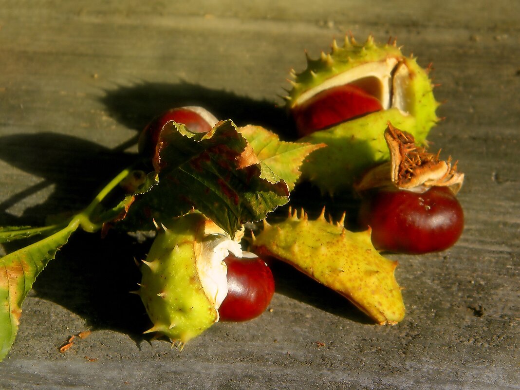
In the real world, how long is the dark red chestnut located at (413, 220)?
0.034 m
Find the distance between the dark red chestnut located at (413, 220) and the camera.
0.264 m
what is distance of the yellow-green spiky husk located at (366, 128) to the camera
0.271 m
How far would I have to move to get from the dark red chestnut located at (413, 220) to the green stem located at (97, 201) in a straight line?
0.101 m
To pick up the yellow-green spiky husk located at (366, 128), how wide is it across?
0.053 m
